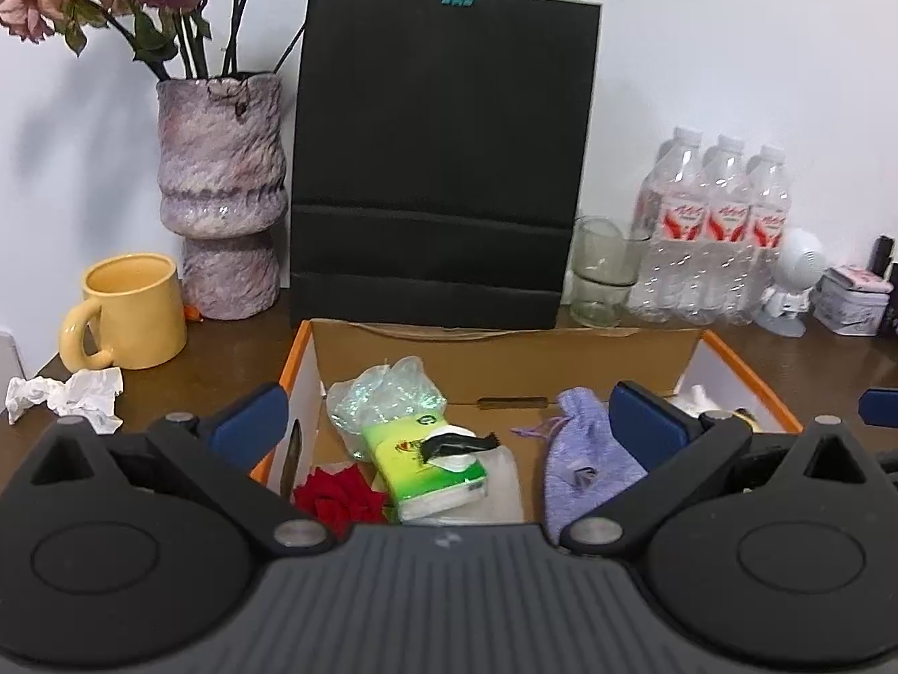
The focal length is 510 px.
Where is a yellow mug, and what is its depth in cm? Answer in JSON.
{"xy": [131, 307], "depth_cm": 36.3}
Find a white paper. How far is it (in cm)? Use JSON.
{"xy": [89, 393], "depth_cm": 31.7}
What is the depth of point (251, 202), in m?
0.44
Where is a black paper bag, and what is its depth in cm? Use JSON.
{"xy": [442, 124], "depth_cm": 42.1}
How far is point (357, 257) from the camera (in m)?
0.46
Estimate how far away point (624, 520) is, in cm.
6.2
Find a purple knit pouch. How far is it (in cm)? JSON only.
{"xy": [588, 466], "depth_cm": 29.7}
